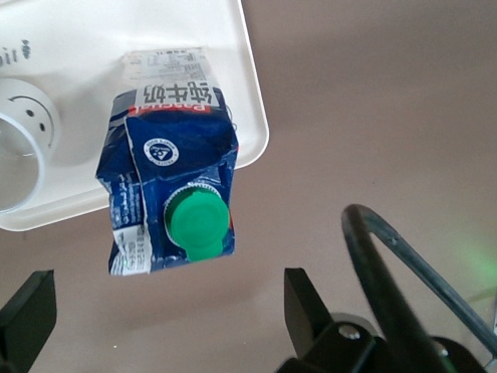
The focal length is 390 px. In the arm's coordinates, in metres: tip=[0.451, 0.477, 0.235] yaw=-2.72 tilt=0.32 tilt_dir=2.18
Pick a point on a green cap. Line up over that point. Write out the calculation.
Green cap: at (196, 225)
Going straight down, the gripper lands at: (168, 240)
Gap right in the image: about 0.013 m
Gap up in the image: about 0.009 m
Image right, in the arm's axes = (cos(yaw), sin(yaw)) = (cos(-2.72), sin(-2.72)) = (-0.912, -0.409)
Image up, in the arm's axes = (-sin(yaw), cos(yaw)) = (0.409, -0.912)
Move = gap right * image right + gap up * image up = 0.013 * (-0.912, -0.409) + 0.009 * (0.409, -0.912) = (-0.008, -0.014) m
Goal = tip + move = (0.451, 0.477) + (-0.008, -0.014) = (0.443, 0.463) m
Distance to move = sqrt((-0.008)^2 + (-0.014)^2) = 0.016 m
Lined up before moving (within 0.02 m)? 0.016 < 0.02, so yes
